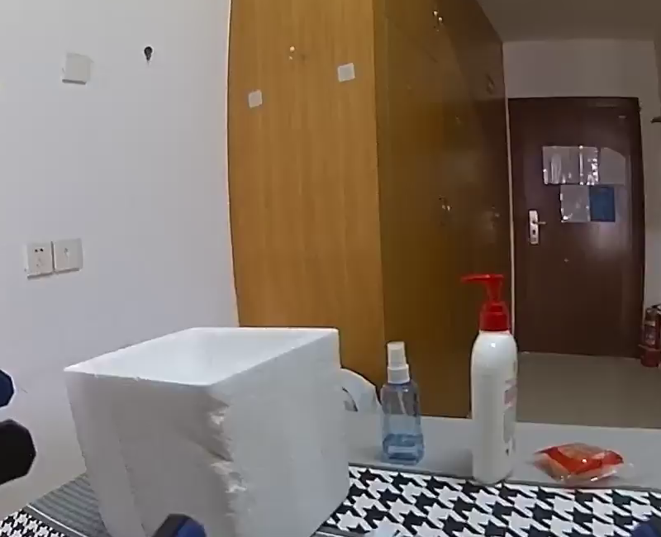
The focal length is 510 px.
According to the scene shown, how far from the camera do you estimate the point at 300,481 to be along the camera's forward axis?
1.218 ft

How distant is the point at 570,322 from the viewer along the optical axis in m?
3.582

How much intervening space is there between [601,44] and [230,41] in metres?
2.999

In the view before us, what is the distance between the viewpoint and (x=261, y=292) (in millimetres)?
1823

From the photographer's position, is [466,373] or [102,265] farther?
[466,373]

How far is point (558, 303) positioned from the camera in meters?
3.618

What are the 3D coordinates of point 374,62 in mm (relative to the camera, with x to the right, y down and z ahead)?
(118, -675, 1550)

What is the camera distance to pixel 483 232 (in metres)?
2.945

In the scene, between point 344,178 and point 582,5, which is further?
point 582,5

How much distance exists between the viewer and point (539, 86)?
3587mm

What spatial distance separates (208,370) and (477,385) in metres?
0.266

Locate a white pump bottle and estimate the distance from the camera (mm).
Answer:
(492, 391), 429 mm

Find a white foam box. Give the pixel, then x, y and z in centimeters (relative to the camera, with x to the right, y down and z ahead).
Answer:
[218, 440], at (-7.3, 10.4, 30.0)

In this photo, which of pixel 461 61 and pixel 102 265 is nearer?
pixel 102 265

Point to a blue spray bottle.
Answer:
[400, 415]

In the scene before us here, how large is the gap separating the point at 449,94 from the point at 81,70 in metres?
1.635

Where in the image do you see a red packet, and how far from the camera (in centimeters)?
(582, 461), 40.7 centimeters

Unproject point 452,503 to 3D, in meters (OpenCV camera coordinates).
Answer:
(0.107, 0.209, 0.409)

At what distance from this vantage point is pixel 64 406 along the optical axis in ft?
3.929

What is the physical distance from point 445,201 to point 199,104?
114.9 centimetres

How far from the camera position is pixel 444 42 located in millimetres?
2248
